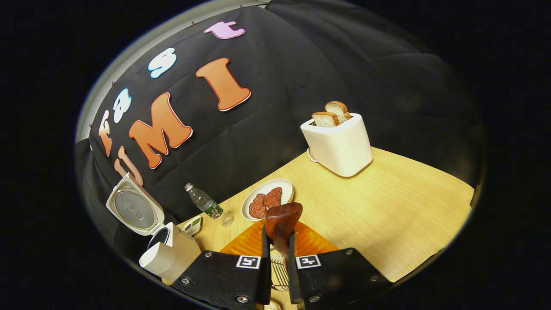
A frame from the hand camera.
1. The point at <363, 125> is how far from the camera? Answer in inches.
10.8 in
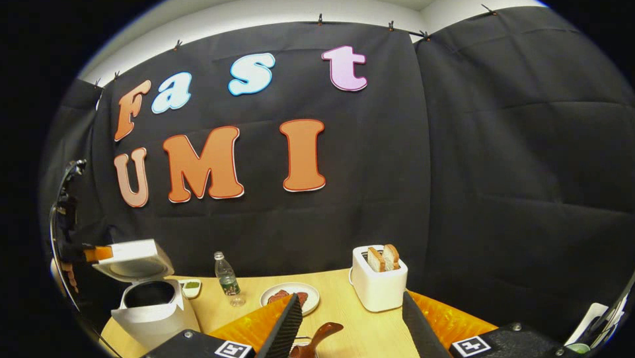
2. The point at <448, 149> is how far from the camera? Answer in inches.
28.9 in
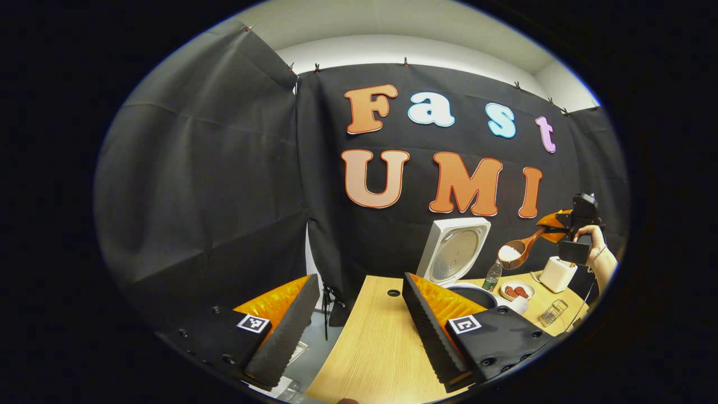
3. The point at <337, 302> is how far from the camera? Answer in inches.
44.3 in
